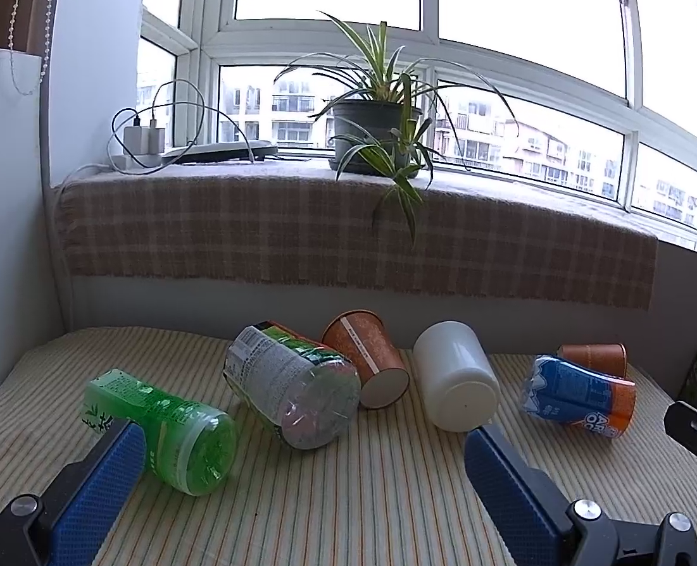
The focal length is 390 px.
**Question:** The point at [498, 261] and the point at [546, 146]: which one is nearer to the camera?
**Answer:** The point at [498, 261]

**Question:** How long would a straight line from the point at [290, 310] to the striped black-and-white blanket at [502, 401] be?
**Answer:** I can't find the striped black-and-white blanket in this picture.

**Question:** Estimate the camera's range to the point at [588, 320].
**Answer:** 52.6 centimetres

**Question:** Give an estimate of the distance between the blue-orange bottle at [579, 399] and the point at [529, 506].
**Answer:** 31.5 centimetres

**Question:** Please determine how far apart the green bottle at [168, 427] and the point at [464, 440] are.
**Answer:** 24.7 centimetres

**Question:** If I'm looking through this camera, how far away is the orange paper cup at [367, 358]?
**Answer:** 34.1 centimetres

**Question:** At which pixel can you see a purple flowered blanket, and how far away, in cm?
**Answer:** I don't see a purple flowered blanket.

